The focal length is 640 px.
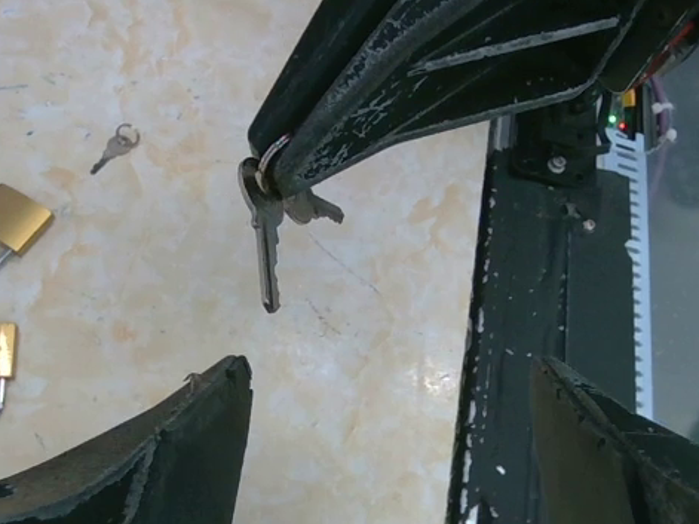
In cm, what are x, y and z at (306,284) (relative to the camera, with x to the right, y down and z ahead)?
(-2.7, 1.5, 41.6)

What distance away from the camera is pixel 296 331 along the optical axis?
0.401 meters

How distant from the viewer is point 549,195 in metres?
0.477

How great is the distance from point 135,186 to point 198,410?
342 mm

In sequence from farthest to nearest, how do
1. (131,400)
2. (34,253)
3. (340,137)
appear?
(34,253)
(131,400)
(340,137)

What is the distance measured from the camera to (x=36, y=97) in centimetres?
43.9

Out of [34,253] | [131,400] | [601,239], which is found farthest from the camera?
[601,239]

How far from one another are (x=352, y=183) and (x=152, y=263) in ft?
0.477

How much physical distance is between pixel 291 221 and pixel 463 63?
30.2cm

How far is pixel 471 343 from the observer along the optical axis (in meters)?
0.425

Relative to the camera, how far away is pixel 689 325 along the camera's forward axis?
450 millimetres

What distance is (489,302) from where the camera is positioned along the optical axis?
43.2 centimetres

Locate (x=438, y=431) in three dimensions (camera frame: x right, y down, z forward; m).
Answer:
(0.055, 0.105, 0.389)

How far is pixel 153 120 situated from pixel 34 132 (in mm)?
74

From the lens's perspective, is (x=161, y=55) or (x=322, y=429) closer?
(x=322, y=429)

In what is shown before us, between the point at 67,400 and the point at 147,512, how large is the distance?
306mm

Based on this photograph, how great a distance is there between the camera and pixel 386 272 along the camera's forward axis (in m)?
0.430

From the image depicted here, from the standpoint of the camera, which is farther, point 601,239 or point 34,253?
point 601,239

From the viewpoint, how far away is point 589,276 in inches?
17.74

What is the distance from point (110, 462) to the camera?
86mm

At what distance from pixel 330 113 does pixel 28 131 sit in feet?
1.213

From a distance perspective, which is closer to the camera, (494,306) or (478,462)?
(478,462)

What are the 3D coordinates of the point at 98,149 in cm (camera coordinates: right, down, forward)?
(-16.3, -7.3, 43.1)
